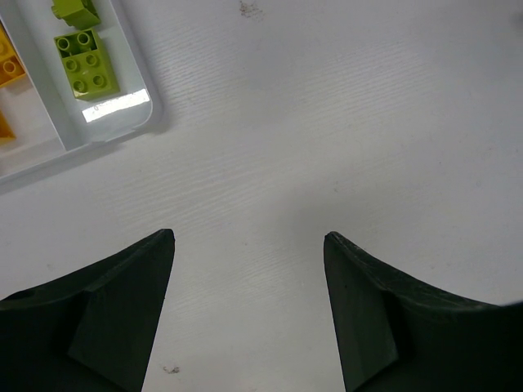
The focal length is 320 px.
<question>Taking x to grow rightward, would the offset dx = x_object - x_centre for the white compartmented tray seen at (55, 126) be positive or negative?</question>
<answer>Negative</answer>
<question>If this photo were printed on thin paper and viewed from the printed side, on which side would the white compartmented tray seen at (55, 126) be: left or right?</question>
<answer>Left</answer>
